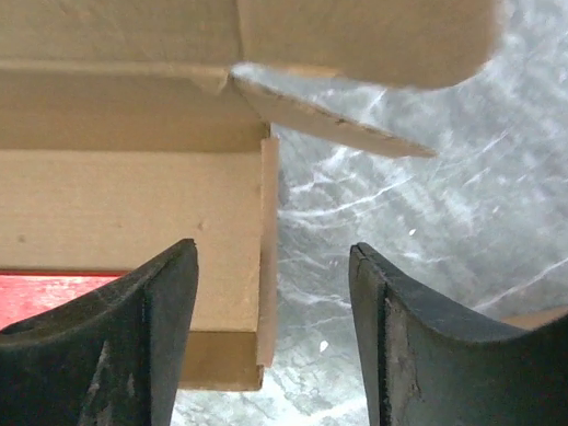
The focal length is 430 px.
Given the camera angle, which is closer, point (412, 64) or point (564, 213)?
point (412, 64)

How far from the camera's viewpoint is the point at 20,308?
201 mm

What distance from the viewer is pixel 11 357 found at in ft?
0.15

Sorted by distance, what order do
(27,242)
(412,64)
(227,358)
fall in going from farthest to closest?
(27,242), (227,358), (412,64)

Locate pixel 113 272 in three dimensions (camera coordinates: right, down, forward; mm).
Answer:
(-86, 30, 219)

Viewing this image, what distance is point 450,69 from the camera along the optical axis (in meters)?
0.06

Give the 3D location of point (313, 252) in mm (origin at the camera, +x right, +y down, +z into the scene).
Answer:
(15, 20, 225)

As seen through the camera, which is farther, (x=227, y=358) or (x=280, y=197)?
(x=280, y=197)

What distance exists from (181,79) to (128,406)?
6.0 cm

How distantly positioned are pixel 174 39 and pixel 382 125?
0.18 m

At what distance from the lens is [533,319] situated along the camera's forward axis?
0.752 feet

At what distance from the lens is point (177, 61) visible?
0.07m

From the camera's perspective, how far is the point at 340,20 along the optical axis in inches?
2.29

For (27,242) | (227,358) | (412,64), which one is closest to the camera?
(412,64)

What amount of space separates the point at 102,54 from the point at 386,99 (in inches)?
7.12

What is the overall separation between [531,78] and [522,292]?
0.12 m

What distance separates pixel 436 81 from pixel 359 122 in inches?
6.42

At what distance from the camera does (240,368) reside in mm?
187

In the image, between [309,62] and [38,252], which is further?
[38,252]

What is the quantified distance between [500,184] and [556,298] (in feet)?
0.23

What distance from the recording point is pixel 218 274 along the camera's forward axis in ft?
0.73

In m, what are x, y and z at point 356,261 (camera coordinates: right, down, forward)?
(0.021, 0.014, 0.124)

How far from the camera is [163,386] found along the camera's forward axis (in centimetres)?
9.8
